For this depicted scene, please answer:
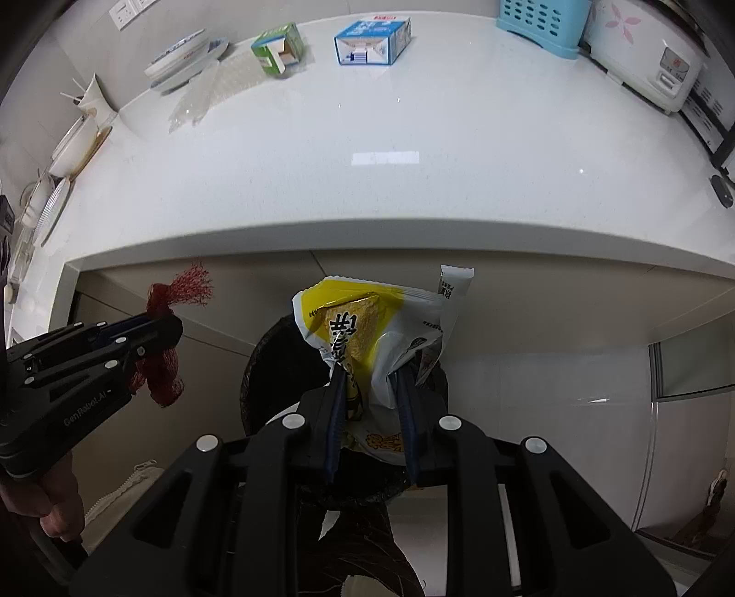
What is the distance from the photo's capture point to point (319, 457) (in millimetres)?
66

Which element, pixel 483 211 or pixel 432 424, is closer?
pixel 432 424

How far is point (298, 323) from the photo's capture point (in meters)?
0.118

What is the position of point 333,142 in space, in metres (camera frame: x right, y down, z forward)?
(-0.032, -0.123, 0.197)

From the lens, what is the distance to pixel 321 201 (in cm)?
17.8

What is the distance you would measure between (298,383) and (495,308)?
34.0cm

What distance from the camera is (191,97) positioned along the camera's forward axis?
0.291 m

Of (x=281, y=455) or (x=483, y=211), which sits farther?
(x=483, y=211)

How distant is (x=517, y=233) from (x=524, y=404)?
3.054 ft

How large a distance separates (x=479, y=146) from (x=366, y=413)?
0.644 ft

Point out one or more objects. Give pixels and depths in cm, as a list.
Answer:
- yellow snack wrapper (362, 331): 11.6 cm

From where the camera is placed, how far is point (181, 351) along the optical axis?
559 mm

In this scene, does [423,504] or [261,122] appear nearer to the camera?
[261,122]

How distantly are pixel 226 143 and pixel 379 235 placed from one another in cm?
18.7

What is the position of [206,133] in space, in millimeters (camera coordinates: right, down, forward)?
(-188, -185, 235)

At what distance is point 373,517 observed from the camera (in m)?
0.508

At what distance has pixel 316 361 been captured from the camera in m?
0.487

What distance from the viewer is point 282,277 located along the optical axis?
0.318 m
